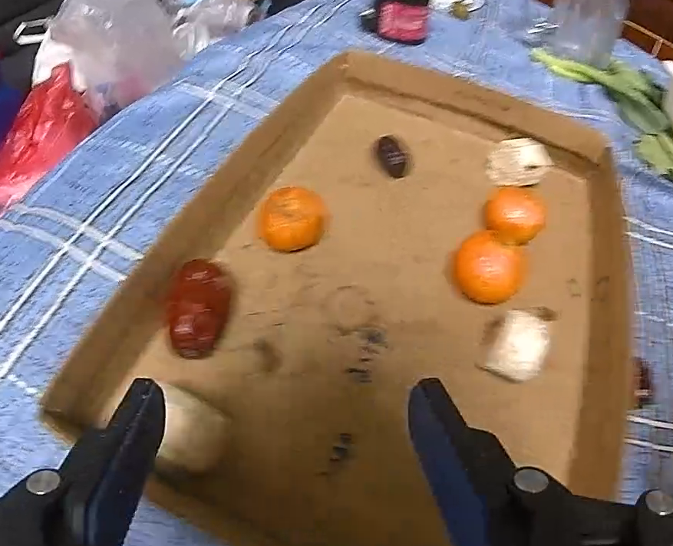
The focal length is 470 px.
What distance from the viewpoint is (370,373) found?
0.197 meters

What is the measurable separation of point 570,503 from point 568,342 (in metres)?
0.168

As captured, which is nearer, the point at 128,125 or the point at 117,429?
the point at 117,429

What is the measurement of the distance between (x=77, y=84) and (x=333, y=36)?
0.499 meters

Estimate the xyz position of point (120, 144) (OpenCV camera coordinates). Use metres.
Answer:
(-0.135, -0.081, 0.266)

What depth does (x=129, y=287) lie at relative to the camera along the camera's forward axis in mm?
175

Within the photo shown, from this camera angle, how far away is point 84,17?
0.544m

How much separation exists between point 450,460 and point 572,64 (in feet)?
1.529

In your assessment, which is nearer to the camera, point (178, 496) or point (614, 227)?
point (178, 496)

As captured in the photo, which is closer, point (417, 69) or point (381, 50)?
point (417, 69)

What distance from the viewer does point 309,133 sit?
29.6cm

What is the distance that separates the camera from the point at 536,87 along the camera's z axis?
387mm

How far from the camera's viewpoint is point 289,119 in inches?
10.60

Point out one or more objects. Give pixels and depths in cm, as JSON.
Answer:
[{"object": "dark red wrinkled date-like fruit", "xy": [201, 308], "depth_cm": 18.5}]

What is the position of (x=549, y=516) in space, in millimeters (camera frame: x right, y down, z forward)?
(37, 40, 66)

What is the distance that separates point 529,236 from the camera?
24.2 cm

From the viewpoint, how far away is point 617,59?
0.468m

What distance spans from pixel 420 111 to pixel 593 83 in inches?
9.46
